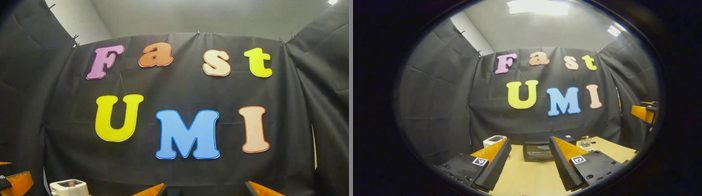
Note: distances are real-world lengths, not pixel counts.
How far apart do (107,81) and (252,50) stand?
1024mm

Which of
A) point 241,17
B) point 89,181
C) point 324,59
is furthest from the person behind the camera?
point 241,17

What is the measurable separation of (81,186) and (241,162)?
864mm

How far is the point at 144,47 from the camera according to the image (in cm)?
110.7

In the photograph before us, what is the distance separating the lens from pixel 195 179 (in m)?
0.68

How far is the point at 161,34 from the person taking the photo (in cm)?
115.7

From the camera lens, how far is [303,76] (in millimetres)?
771

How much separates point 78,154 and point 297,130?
1369 millimetres

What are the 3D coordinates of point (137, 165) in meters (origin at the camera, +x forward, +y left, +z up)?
(0.759, 0.211, -0.399)

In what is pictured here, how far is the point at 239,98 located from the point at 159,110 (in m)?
0.45

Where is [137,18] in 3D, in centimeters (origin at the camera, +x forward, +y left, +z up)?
(212.0, 64.1, 141.3)

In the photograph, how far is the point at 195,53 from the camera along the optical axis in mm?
1006

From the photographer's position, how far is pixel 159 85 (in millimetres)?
933

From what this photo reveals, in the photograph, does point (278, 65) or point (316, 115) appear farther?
point (278, 65)

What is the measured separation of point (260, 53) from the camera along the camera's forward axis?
95.5 cm

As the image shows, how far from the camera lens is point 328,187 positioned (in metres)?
0.39

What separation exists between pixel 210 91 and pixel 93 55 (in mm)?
986

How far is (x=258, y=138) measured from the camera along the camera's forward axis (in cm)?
71.5

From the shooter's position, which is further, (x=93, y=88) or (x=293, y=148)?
(x=93, y=88)

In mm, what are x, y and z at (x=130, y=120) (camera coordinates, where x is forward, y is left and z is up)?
(871, 257, -133)

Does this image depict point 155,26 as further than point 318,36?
Yes

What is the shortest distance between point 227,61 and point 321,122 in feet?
2.37

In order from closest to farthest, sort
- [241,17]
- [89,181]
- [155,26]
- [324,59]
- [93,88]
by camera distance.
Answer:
[324,59] → [89,181] → [93,88] → [241,17] → [155,26]
